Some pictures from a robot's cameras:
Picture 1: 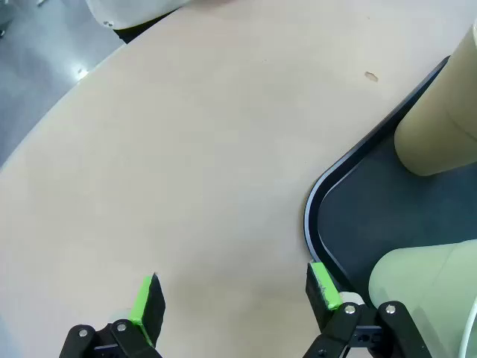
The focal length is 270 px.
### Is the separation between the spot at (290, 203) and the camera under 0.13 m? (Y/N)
N

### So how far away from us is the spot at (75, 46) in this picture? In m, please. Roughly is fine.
1.56 m

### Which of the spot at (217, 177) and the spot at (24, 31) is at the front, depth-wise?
the spot at (217, 177)

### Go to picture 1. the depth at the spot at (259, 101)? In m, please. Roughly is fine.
0.27 m

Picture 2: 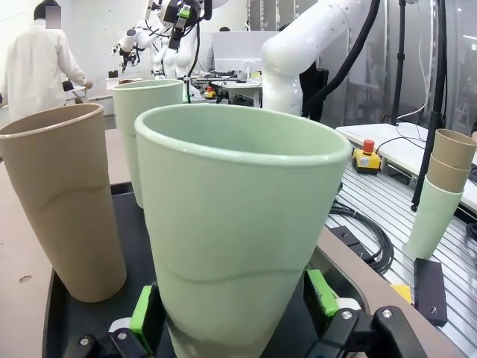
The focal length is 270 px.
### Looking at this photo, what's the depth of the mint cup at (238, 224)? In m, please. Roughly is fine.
0.06 m

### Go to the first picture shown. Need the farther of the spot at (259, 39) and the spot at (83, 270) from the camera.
the spot at (259, 39)

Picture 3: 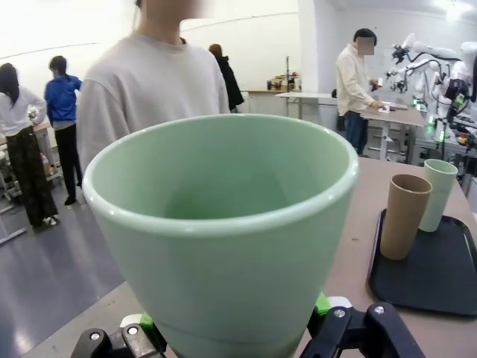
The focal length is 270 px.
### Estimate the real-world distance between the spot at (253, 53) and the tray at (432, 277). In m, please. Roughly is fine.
5.00 m

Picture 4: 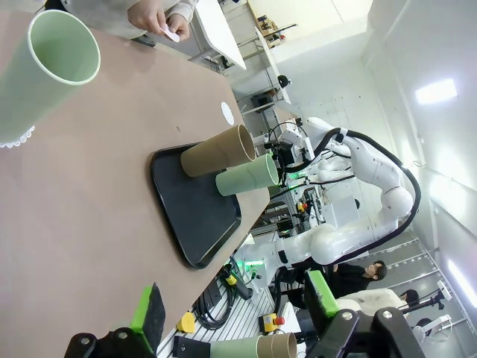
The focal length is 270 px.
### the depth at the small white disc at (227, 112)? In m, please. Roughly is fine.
1.02 m

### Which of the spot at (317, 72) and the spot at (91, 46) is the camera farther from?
the spot at (317, 72)

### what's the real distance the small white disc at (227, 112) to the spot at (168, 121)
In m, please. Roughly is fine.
0.44 m

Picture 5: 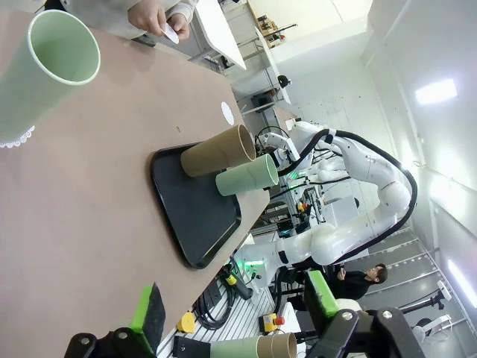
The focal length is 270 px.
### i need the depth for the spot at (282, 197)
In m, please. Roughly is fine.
2.54 m

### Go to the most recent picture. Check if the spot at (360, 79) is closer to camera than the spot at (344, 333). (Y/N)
N

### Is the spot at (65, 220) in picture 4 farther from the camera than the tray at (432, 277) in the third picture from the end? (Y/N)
N

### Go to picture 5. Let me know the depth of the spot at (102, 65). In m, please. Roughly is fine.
0.44 m

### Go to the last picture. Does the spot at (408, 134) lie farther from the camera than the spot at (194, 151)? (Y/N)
Y

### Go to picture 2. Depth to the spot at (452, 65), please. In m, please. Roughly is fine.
1.59 m

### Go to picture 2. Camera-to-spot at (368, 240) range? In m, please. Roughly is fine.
0.51 m

